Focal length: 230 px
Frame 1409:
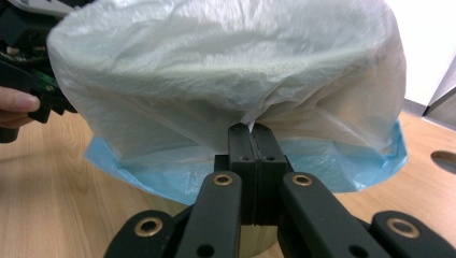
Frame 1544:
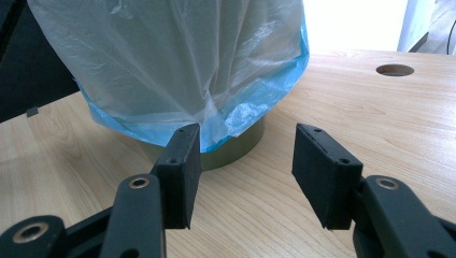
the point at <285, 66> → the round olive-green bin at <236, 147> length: 3.8 inches.
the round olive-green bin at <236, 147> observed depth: 9.9 inches.
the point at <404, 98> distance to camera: 11.7 inches.
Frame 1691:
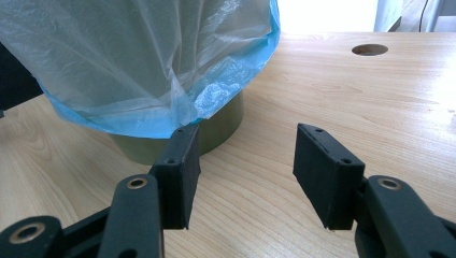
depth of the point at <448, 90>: 9.8 inches.
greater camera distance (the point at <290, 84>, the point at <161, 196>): The point at <290, 84>.
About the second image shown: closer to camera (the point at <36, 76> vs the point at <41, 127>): The point at <41, 127>.
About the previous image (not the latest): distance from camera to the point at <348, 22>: 62.3 inches.
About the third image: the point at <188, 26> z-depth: 6.6 inches.
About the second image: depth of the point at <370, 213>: 2.4 inches.
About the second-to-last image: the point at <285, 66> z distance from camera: 8.5 inches.
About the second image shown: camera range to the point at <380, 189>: 2.4 inches.
